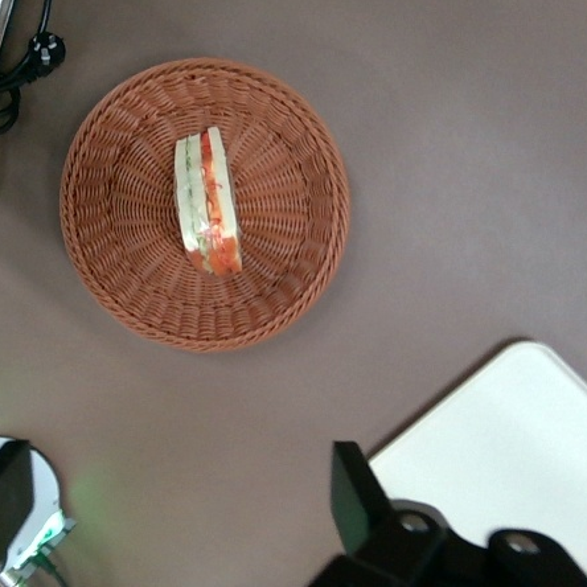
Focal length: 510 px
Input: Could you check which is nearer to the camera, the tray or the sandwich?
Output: The sandwich.
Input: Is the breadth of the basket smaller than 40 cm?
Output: Yes.
